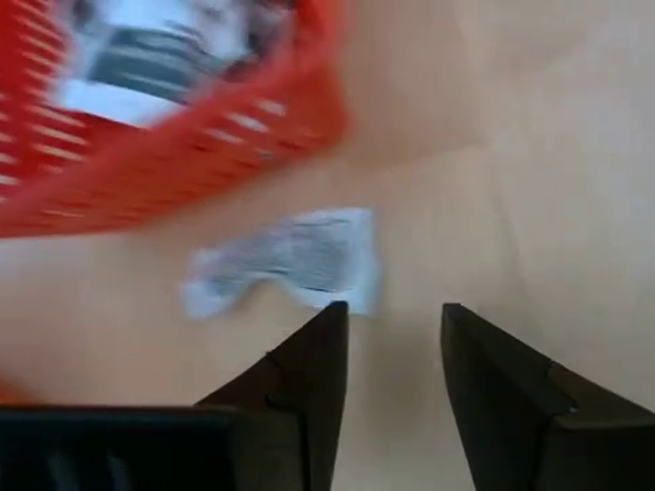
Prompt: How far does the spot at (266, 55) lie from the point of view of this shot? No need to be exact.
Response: roughly 14 centimeters

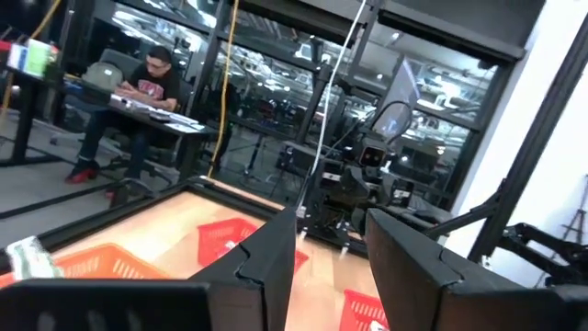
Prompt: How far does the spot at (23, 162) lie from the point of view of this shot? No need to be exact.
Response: roughly 255 centimeters

